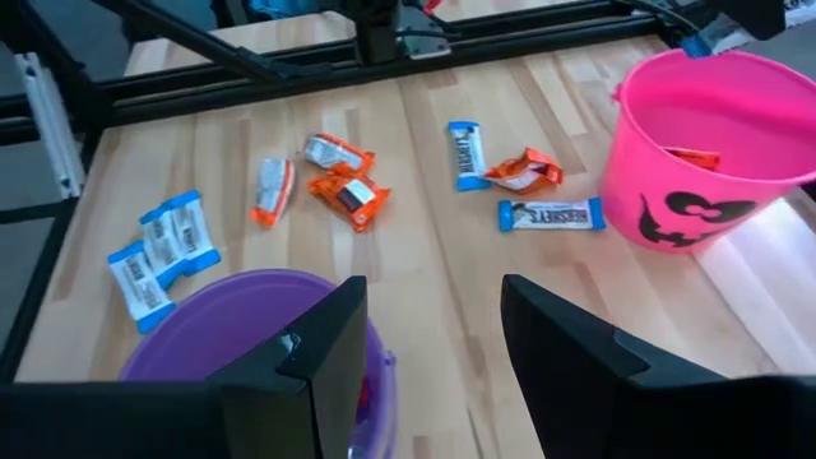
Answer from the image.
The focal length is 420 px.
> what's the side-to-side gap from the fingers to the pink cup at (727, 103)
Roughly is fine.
27cm right
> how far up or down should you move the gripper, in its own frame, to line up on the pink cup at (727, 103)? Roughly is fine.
3cm up
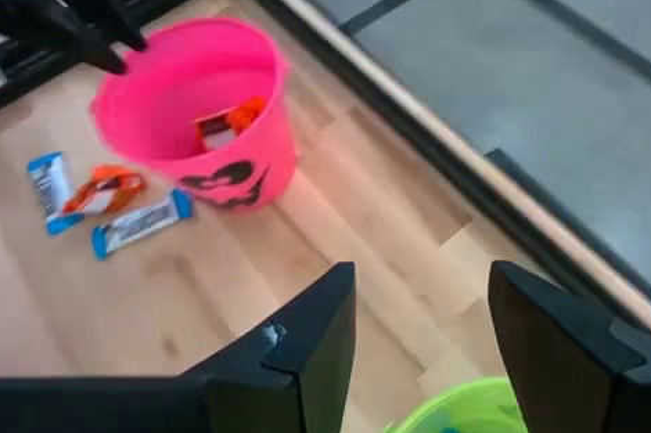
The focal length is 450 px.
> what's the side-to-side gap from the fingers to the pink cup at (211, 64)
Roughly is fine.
18cm left
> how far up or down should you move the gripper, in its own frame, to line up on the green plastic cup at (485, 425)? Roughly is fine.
20cm down
